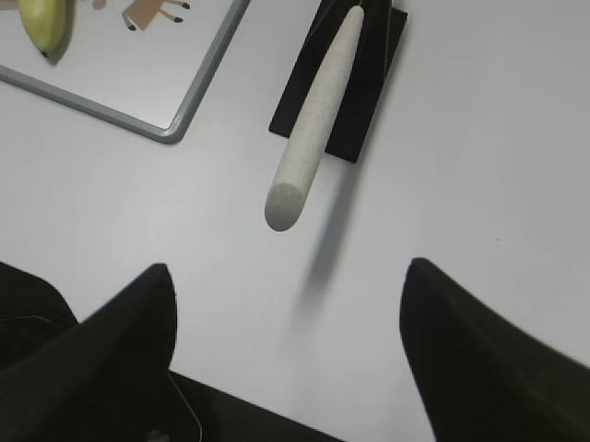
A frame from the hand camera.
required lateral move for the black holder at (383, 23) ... right
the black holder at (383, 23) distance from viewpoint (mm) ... 313
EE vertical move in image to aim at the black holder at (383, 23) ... up
